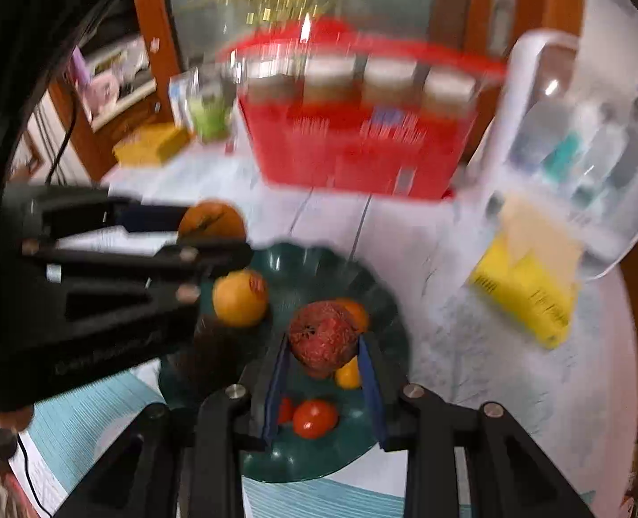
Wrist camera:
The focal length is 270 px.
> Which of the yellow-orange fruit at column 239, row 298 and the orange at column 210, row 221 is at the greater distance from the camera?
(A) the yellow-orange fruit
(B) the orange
(A)
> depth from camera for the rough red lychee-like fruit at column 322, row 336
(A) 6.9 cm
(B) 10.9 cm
(B)
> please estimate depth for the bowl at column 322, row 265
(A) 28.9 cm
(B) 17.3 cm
(A)
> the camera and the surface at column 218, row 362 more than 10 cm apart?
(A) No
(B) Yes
(B)
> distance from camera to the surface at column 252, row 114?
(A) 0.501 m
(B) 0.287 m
(B)
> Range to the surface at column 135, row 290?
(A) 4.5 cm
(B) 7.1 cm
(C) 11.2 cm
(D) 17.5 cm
(B)
